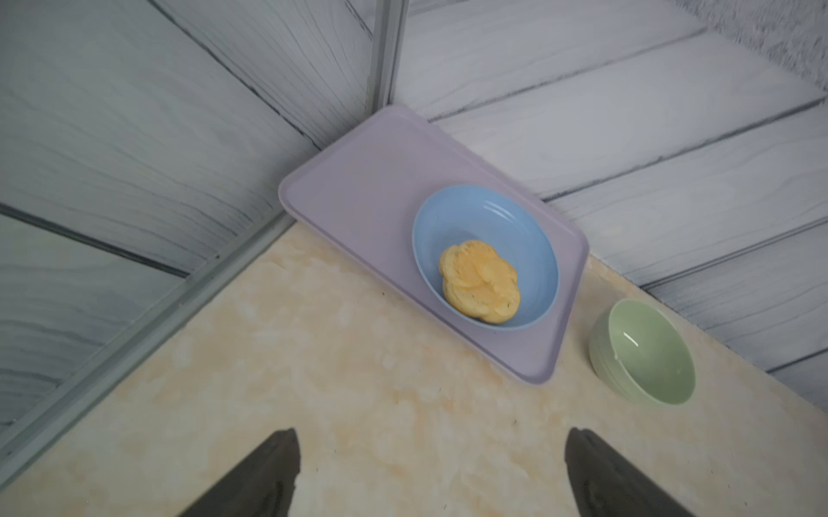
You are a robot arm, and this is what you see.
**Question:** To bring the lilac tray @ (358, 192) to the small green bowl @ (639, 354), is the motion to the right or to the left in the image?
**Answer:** right

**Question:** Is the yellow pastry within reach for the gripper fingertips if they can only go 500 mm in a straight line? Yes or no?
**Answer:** Yes.

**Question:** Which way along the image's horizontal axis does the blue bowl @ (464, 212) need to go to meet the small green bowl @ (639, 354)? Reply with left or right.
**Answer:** right

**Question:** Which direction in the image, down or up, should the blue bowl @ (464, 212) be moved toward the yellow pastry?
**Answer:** down

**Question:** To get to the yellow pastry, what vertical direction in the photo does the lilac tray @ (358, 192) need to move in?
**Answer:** down

